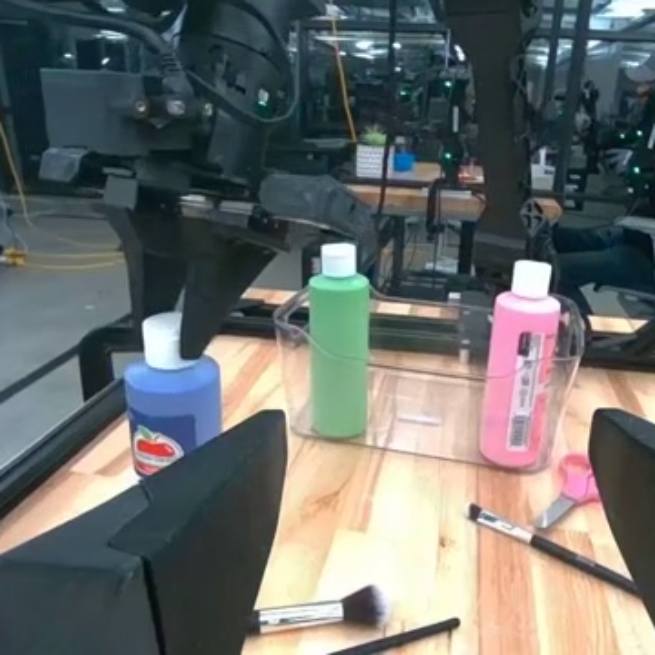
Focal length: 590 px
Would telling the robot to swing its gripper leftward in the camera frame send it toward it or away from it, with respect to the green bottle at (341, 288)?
Toward it
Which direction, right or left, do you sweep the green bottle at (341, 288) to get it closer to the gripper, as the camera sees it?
Right
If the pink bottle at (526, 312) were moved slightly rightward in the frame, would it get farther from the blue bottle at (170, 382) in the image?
Yes
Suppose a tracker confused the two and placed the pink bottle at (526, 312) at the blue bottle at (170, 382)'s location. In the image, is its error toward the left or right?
Left
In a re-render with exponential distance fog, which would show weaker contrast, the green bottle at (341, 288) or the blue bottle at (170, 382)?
The green bottle
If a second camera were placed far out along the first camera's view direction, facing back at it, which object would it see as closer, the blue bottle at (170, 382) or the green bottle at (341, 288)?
The green bottle
